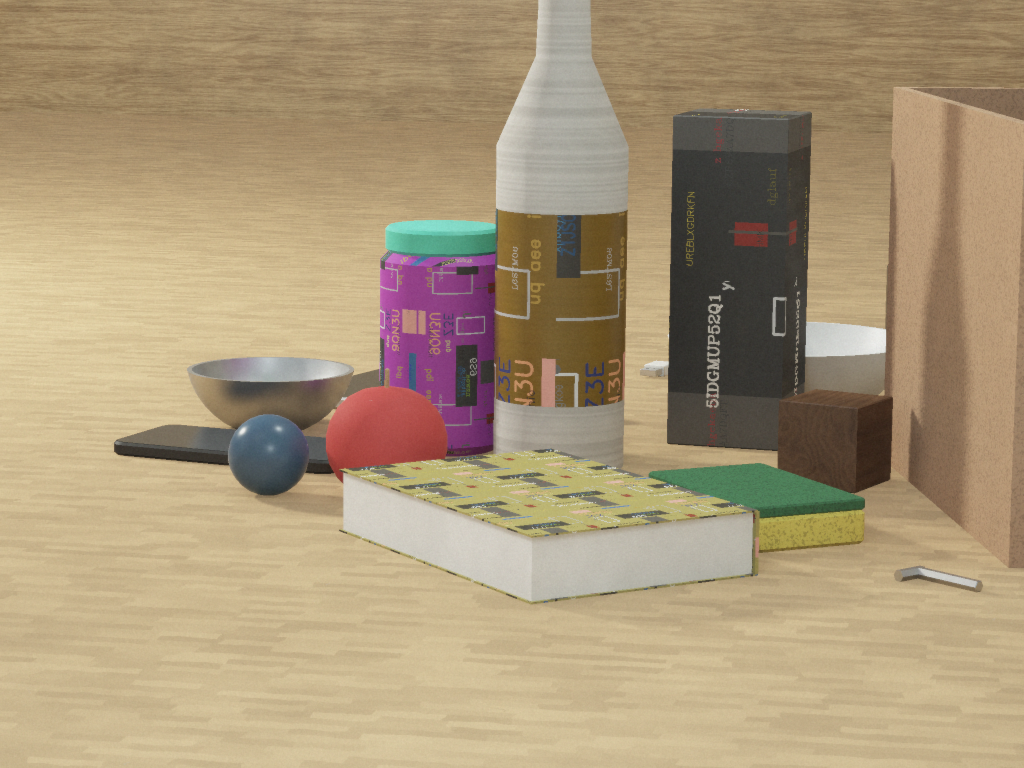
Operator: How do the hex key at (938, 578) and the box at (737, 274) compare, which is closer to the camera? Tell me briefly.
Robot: Looks like the hex key.
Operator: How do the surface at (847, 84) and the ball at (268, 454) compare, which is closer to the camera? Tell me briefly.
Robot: Looks like the ball at (268, 454).
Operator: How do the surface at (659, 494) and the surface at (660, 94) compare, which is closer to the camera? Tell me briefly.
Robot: Looks like the surface at (659, 494).
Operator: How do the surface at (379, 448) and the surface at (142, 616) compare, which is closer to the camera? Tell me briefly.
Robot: Looks like the surface at (142, 616).
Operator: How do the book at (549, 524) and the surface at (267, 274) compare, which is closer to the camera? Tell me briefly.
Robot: Looks like the book at (549, 524).
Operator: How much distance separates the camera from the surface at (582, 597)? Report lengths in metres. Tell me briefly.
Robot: Somewhere near 1.44 metres.
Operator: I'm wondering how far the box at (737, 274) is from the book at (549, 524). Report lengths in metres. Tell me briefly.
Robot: ~0.42 metres
